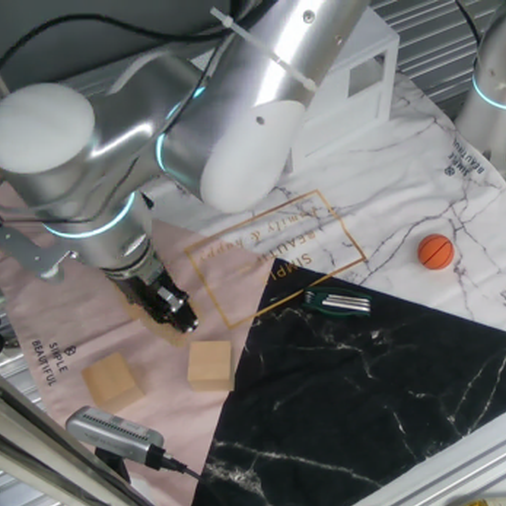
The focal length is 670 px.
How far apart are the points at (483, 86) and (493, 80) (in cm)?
2.9
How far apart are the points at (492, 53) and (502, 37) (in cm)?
3.6
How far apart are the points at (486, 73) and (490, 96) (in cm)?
4.0
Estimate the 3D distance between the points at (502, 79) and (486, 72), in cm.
3.1
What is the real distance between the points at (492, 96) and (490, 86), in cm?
1.9
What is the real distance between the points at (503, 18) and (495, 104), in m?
0.146
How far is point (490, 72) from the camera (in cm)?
104.2
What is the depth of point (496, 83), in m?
1.049
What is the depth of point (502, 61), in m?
1.011
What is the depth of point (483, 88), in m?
1.079
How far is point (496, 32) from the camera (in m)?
0.998
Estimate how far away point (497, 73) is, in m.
1.032
